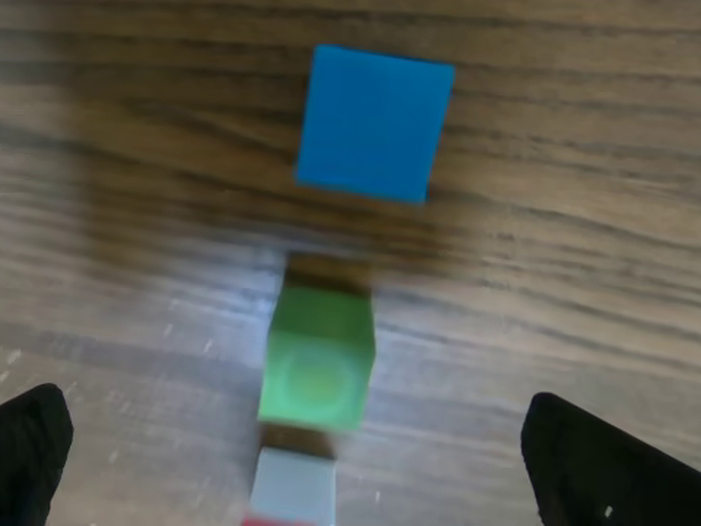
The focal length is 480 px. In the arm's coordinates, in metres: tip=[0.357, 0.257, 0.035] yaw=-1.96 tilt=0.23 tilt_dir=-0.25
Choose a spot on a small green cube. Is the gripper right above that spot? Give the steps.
Small green cube: at (320, 358)
Where the gripper would land: (304, 366)
Offset right in the image ≈ 0.005 m
Offset up in the image ≈ 0.002 m
Image right, in the arm's axes = (cos(yaw), sin(yaw)) = (cos(-1.96), sin(-1.96)) = (-0.379, -0.925)
Image up, in the arm's axes = (-sin(yaw), cos(yaw)) = (0.925, -0.379)
Move = offset right × image right + offset up × image up = 0.005 × (-0.379, -0.925) + 0.002 × (0.925, -0.379) = (0.000, -0.005) m
Goal = tip + move = (0.357, 0.257) + (0.000, -0.005) = (0.357, 0.252) m
Length of the move = √(0.000² + (-0.005)²) = 0.005 m
Lined up (within 0.02 m)? 0.005 < 0.02, so yes
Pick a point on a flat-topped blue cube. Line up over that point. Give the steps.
Flat-topped blue cube: at (376, 120)
Where the gripper would land: (304, 366)
Offset right in the image ≈ 0.015 m
Offset up in the image ≈ 0.055 m
Image right, in the arm's axes = (cos(yaw), sin(yaw)) = (cos(-1.96), sin(-1.96)) = (-0.379, -0.925)
Image up, in the arm's axes = (-sin(yaw), cos(yaw)) = (0.925, -0.379)
Move = offset right × image right + offset up × image up = 0.015 × (-0.379, -0.925) + 0.055 × (0.925, -0.379) = (0.045, -0.035) m
Goal = tip + move = (0.357, 0.257) + (0.045, -0.035) = (0.402, 0.222) m
Length of the move = √(0.045² + (-0.035)²) = 0.057 m
Already lined up (within 0.02 m)? 0.057 ≥ 0.02, so no
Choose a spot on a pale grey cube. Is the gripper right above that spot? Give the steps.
Pale grey cube: at (295, 487)
Where the gripper would land: (304, 366)
Offset right in the image ≈ -0.005 m
Offset up in the image ≈ -0.054 m
Image right, in the arm's axes = (cos(yaw), sin(yaw)) = (cos(-1.96), sin(-1.96)) = (-0.379, -0.925)
Image up, in the arm's axes = (-sin(yaw), cos(yaw)) = (0.925, -0.379)
Move = offset right × image right + offset up × image up = -0.005 × (-0.379, -0.925) + (-0.054) × (0.925, -0.379) = (-0.048, 0.025) m
Goal = tip + move = (0.357, 0.257) + (-0.048, 0.025) = (0.309, 0.282) m
Length of the move = √((-0.048)² + 0.025²) = 0.054 m
Lined up (within 0.02 m)? 0.054 ≥ 0.02, so no
